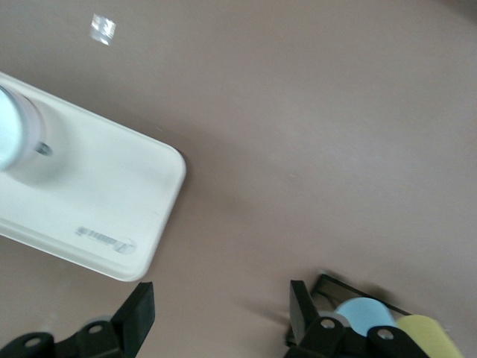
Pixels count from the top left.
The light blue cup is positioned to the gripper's right.
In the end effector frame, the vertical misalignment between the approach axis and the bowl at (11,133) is 105 millimeters up.
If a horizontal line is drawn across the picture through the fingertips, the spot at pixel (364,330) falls below it.
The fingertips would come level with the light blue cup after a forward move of 184 millimeters.
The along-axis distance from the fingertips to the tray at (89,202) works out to 258 millimeters.
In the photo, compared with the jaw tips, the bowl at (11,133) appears higher.
